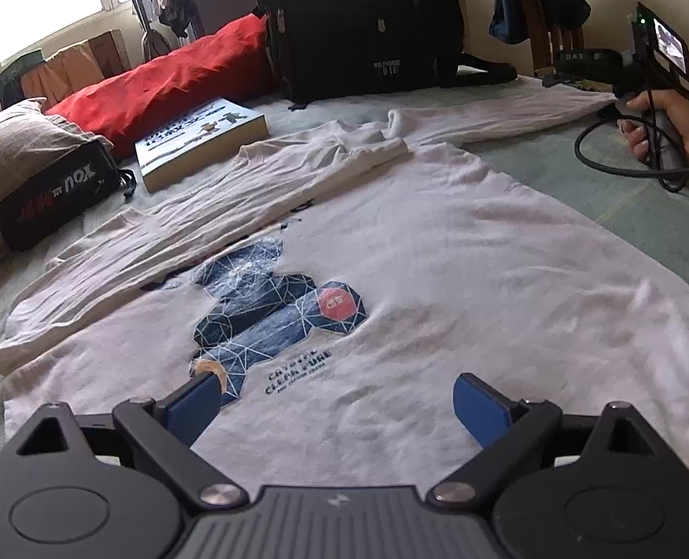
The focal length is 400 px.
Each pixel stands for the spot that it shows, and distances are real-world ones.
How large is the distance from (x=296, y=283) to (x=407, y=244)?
0.241 ft

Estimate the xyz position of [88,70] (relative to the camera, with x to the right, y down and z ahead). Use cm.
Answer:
(-110.1, -91.5, 127.9)

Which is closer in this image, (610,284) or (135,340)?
(610,284)

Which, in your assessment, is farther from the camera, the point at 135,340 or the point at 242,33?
the point at 242,33

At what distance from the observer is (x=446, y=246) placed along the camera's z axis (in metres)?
0.24

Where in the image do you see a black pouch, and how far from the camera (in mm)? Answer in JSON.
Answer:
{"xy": [55, 197], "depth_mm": 461}

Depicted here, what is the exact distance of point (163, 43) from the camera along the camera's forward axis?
1.56m

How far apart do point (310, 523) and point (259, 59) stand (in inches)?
32.96

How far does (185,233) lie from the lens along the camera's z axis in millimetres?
313

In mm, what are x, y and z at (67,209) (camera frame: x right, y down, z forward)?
(-400, -103, 469)

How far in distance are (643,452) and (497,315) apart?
0.416 ft

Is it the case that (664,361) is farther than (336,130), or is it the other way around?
(336,130)

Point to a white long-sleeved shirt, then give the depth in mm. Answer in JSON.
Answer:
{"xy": [449, 266], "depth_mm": 226}

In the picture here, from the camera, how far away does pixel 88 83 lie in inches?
51.22

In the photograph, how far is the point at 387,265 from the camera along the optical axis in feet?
0.78

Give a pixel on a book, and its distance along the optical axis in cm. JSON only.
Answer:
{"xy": [199, 138], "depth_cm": 50.4}

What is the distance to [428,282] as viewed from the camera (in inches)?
8.60

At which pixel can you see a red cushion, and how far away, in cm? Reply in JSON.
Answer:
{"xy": [167, 85], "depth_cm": 67.7}

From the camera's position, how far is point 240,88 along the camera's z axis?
714 mm

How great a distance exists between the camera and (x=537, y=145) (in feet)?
1.16

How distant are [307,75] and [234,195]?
0.39 m
